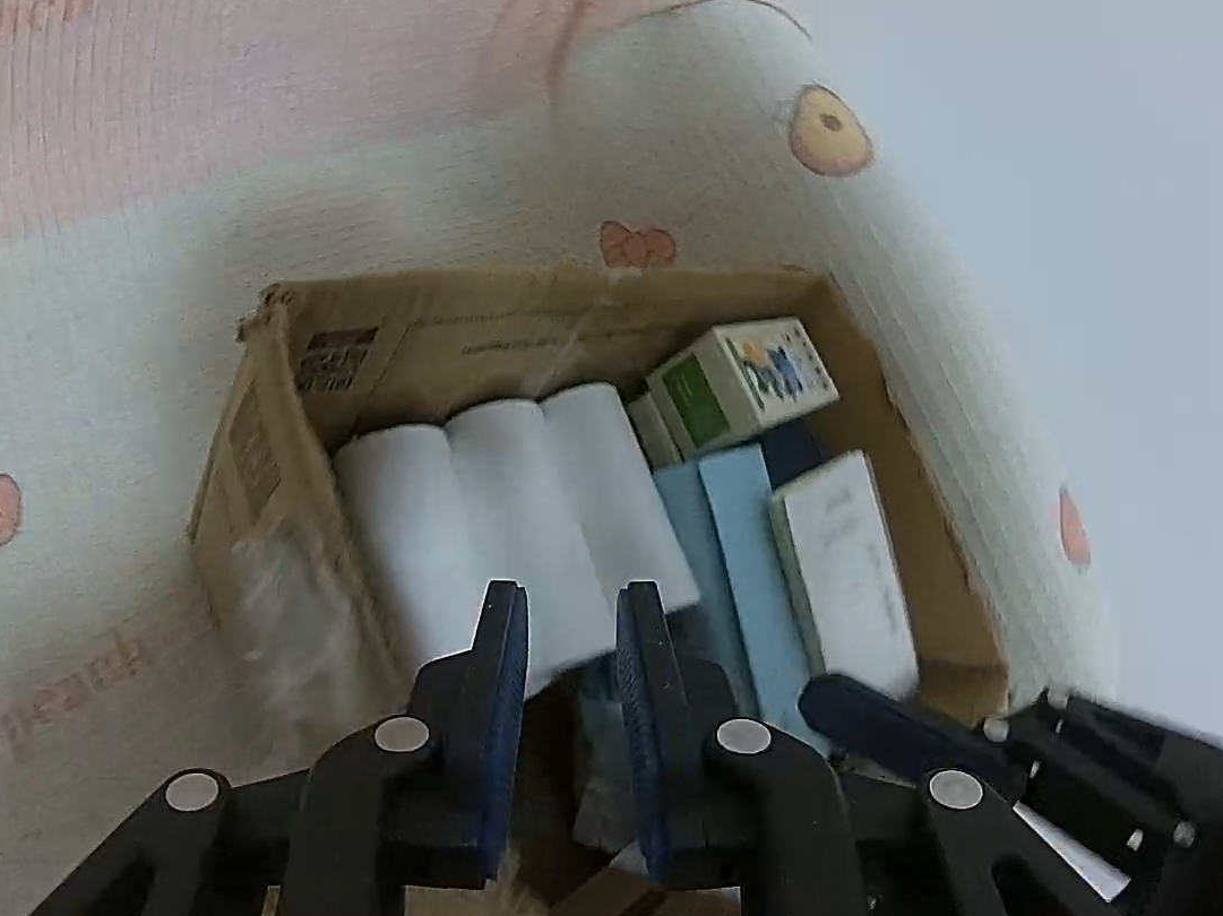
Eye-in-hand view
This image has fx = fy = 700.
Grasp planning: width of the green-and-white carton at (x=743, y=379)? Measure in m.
0.047 metres.

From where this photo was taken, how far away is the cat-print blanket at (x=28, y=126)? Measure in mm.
252 millimetres.

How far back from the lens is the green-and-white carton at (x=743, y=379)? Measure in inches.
11.1 inches.

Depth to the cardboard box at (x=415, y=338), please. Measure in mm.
194 millimetres.

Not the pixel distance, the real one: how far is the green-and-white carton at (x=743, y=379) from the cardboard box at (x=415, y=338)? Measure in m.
0.145 metres.

